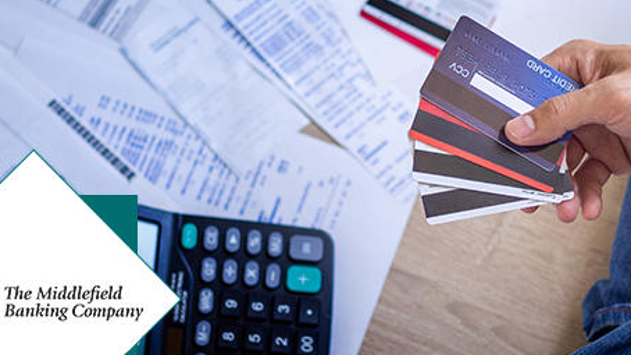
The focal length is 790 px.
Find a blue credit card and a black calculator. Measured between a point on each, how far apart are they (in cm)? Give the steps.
Blue credit card: pixel (495, 87), depth ≈ 46.0 cm
Black calculator: pixel (238, 308), depth ≈ 47.3 cm
Offset in the image plane ≈ 20.1 cm
Depth offset = 47.3 − 46.0 = 1.3 cm
Straight-line distance = √(offset in the image plane² + depth offset²) = √(20.1² + 1.3²) = 20.1 cm
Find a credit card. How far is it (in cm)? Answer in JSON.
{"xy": [473, 176], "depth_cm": 46.1}
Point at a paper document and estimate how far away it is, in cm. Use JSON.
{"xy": [352, 294], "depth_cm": 50.0}
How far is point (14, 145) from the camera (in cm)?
49.5
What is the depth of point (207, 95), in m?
0.524
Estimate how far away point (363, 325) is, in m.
0.495
